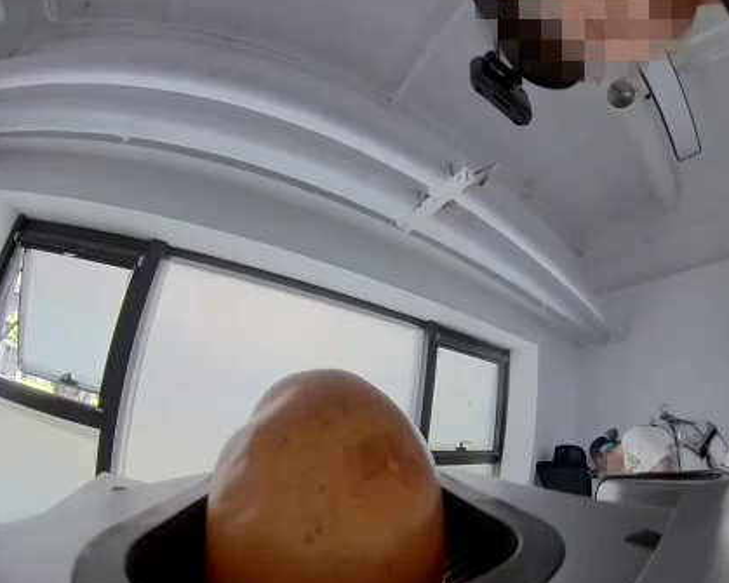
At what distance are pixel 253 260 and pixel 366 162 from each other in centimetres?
66.8

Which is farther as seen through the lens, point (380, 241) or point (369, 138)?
point (380, 241)

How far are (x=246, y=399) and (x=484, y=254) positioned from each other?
1.378 metres

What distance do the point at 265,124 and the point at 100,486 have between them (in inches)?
51.21

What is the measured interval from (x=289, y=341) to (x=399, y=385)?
0.737 metres

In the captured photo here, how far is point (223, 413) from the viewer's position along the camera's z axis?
1043 mm

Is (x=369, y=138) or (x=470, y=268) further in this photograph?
(x=470, y=268)

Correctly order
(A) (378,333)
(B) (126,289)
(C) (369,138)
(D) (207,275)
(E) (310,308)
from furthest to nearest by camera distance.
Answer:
1. (A) (378,333)
2. (E) (310,308)
3. (D) (207,275)
4. (B) (126,289)
5. (C) (369,138)

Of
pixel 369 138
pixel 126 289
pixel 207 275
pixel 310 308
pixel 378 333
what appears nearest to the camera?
pixel 369 138

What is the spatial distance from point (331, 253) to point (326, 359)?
579 mm

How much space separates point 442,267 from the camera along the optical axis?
152.9 cm

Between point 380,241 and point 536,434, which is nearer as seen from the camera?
point 380,241

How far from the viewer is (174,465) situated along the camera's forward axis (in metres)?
0.848

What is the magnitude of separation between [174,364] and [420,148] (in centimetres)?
135.3

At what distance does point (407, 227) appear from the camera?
46.68 inches

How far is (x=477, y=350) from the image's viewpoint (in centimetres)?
185.4

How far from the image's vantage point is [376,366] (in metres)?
1.525

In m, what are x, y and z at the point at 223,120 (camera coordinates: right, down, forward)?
(-0.452, -0.603, 0.771)

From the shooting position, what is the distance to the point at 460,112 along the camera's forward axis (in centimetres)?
163.4

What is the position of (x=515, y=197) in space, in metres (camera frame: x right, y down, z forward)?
(1.292, -0.832, 2.146)

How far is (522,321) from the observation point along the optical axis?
183.1 cm

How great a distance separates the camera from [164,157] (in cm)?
88.8

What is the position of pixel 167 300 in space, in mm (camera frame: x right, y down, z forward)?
(-947, 9, 1078)
